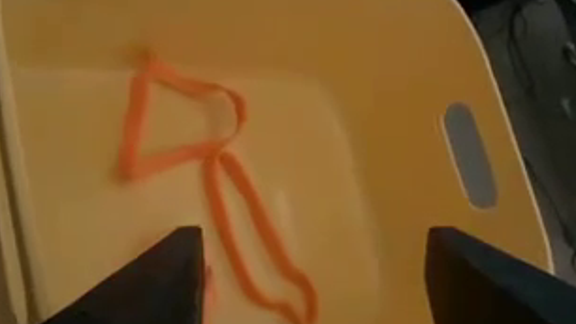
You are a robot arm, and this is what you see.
Need to know how much deeper the spot at pixel x=411, y=134 is than the spot at pixel x=223, y=264. No need to be exact. 5 cm.
Depth of the spot at pixel x=258, y=46 from the viewer? No need to be exact. 25 cm.
How far is the spot at pixel x=392, y=211 from me, looking through this camera? No need to be exact. 29 cm.
